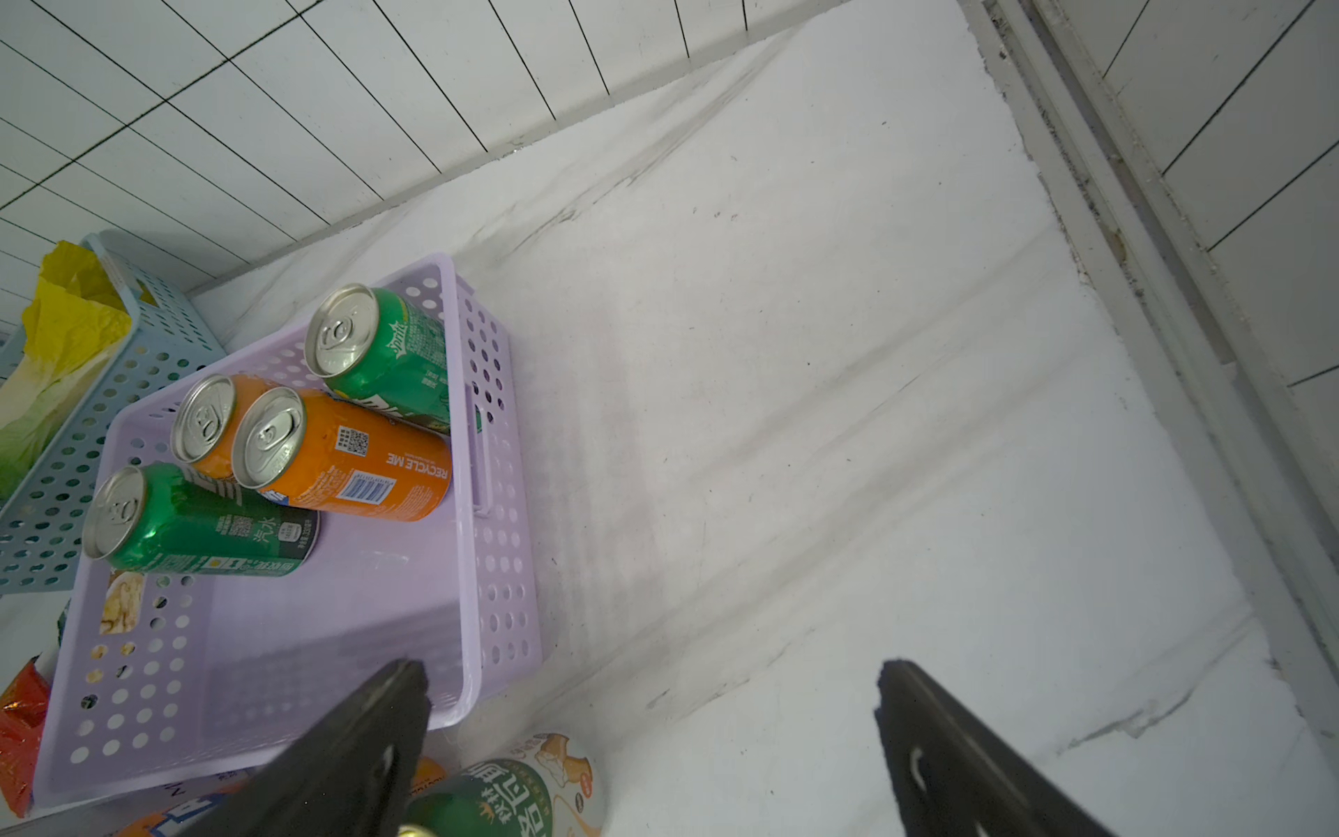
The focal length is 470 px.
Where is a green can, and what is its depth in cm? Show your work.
Location: (374, 341)
Endpoints: (369, 407), (405, 302)
Apparent size = √((405 − 369)² + (407 − 302)²) = 111 px
Physical size ≈ 6.2 cm
Distance from the camera = focal length × physical size / apparent size = 470 × 6.2 / 111 = 26.3 cm
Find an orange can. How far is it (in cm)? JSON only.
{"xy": [323, 455], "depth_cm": 25.9}
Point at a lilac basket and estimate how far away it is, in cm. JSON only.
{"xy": [183, 699], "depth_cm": 36.5}
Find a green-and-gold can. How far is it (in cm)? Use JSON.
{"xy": [532, 792], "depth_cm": 21.8}
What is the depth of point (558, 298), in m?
0.371
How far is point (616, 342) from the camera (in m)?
0.342
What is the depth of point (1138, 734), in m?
0.202
